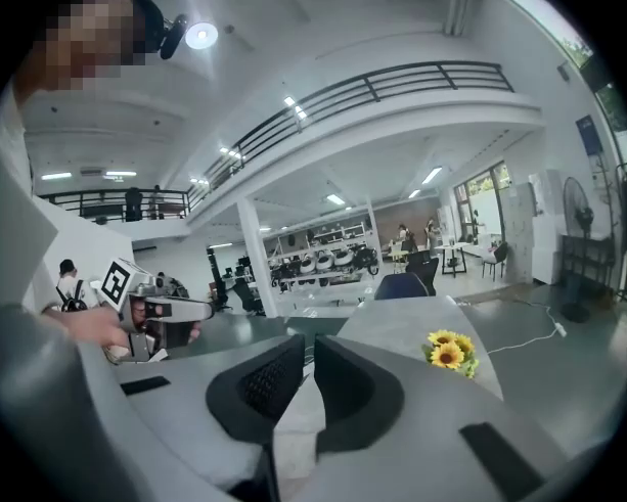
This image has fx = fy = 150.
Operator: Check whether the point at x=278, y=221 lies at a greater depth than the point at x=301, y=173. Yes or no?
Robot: Yes.
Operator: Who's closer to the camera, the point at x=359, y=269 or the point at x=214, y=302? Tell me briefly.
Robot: The point at x=359, y=269 is in front.
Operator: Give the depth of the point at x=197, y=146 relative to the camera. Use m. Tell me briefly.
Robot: I'd say 2.41 m.
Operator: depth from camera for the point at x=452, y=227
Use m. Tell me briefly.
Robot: Maybe 3.75 m.
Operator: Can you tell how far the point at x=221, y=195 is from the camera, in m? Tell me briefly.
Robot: It's 2.68 m away.
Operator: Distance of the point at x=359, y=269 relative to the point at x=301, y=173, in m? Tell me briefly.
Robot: About 1.72 m.
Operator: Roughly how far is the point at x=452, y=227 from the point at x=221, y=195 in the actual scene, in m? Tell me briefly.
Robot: Around 6.22 m, point to point.
